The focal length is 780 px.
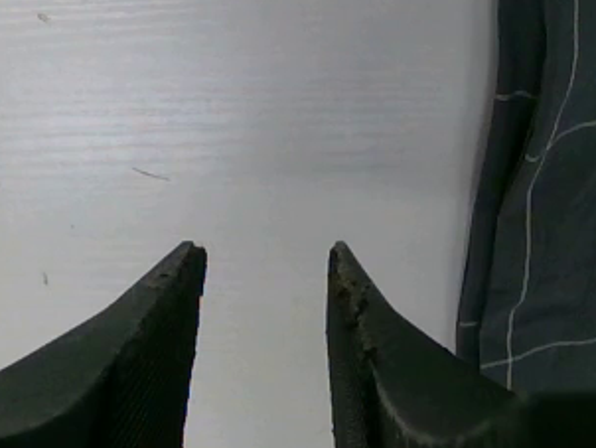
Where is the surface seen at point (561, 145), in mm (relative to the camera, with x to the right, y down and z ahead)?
(78, -24, 229)

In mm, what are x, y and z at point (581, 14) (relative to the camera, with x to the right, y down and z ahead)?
(75, -56, 203)

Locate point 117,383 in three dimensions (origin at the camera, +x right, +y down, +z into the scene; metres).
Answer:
(-0.020, 0.017, 0.085)

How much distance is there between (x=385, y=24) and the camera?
0.703 ft

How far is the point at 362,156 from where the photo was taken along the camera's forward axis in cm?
23.8

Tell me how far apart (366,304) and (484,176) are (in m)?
0.134

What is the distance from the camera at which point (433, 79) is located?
0.224 meters

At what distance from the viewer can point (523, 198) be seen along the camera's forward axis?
237mm

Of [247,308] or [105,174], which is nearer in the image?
[105,174]

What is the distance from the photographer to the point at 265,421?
0.993 feet

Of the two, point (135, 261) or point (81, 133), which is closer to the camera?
point (81, 133)

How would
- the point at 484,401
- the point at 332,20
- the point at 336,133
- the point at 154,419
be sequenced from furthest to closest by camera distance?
the point at 336,133 > the point at 332,20 > the point at 154,419 > the point at 484,401

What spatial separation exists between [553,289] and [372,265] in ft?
0.201

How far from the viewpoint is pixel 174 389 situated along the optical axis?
12.1cm

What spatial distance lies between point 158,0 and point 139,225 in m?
0.075

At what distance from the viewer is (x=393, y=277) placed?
0.265 metres

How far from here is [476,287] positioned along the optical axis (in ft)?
0.859

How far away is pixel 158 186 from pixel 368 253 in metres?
0.072

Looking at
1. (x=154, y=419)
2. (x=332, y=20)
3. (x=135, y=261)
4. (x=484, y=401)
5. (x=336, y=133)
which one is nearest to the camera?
(x=484, y=401)

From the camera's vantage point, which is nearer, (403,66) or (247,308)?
(403,66)

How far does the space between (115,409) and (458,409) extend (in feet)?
0.115

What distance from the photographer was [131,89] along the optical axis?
22.4 cm

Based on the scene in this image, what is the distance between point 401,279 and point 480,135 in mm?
58
